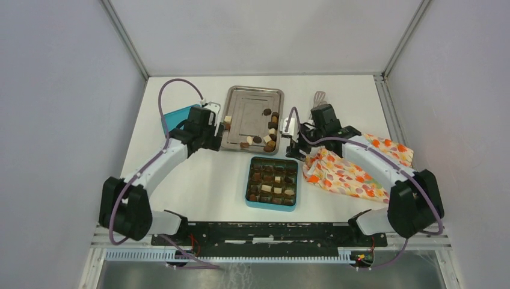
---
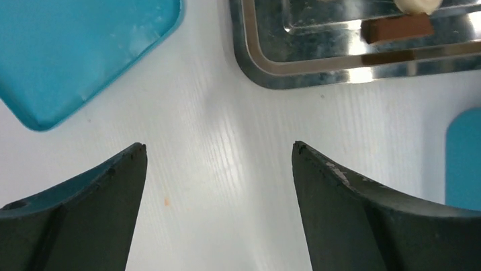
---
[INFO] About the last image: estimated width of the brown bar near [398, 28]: 1.6 cm
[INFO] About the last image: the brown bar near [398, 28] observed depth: 20.0 cm
